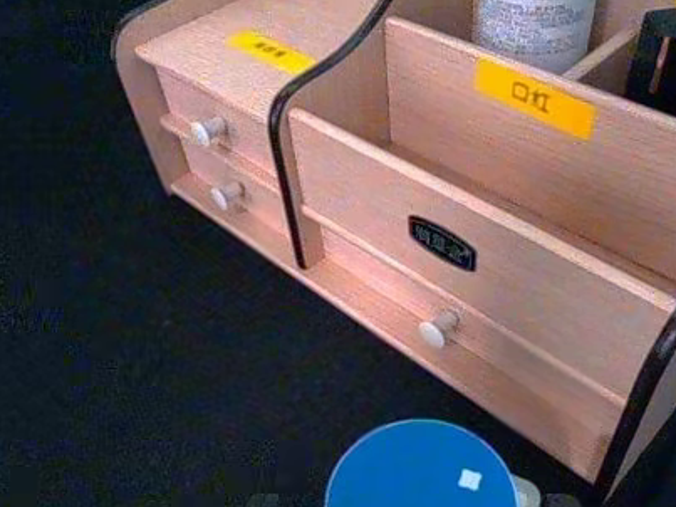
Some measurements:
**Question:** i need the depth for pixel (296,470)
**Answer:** 25.2 cm

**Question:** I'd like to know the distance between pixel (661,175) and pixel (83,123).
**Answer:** 35.9 cm

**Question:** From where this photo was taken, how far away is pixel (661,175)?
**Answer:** 21.6 cm

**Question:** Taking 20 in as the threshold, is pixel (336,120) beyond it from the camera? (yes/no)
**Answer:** no

